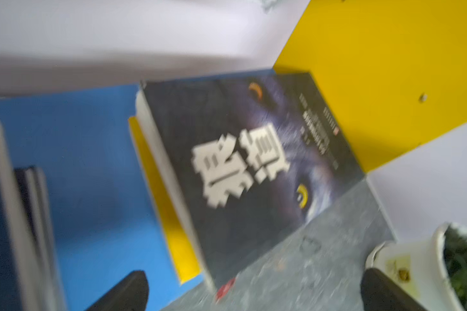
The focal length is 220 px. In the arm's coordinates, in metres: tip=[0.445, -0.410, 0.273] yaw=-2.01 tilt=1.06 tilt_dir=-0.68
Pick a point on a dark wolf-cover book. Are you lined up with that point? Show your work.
Dark wolf-cover book: pixel (239, 158)
Spot straight below the gripper: (212, 292)
Gap right in the image ≈ 0.012 m
Gap up in the image ≈ 0.093 m
Image right, in the arm's axes = (cos(yaw), sin(yaw)) = (cos(-2.01), sin(-2.01)) = (-0.425, -0.905)
Image up, in the arm's axes = (-sin(yaw), cos(yaw)) = (0.905, -0.425)
Move = gap right × image right + gap up × image up = 0.012 × (-0.425, -0.905) + 0.093 × (0.905, -0.425) = (0.079, -0.050) m
Goal = tip + move = (0.445, -0.410) + (0.079, -0.050) = (0.524, -0.460) m
Length of the move = √(0.079² + (-0.050)²) = 0.093 m
Lined up (within 0.02 m)? 0.093 ≥ 0.02, so no
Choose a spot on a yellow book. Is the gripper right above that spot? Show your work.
Yellow book: pixel (165, 198)
Spot straight below the gripper: (212, 292)
Gap right in the image ≈ -0.039 m
Gap up in the image ≈ 0.067 m
Image right, in the arm's axes = (cos(yaw), sin(yaw)) = (cos(-2.01), sin(-2.01)) = (-0.425, -0.905)
Image up, in the arm's axes = (-sin(yaw), cos(yaw)) = (0.905, -0.425)
Move = gap right × image right + gap up × image up = -0.039 × (-0.425, -0.905) + 0.067 × (0.905, -0.425) = (0.077, 0.007) m
Goal = tip + move = (0.445, -0.410) + (0.077, 0.007) = (0.522, -0.403) m
Length of the move = √(0.077² + 0.007²) = 0.077 m
Lined up (within 0.02 m)? 0.077 ≥ 0.02, so no
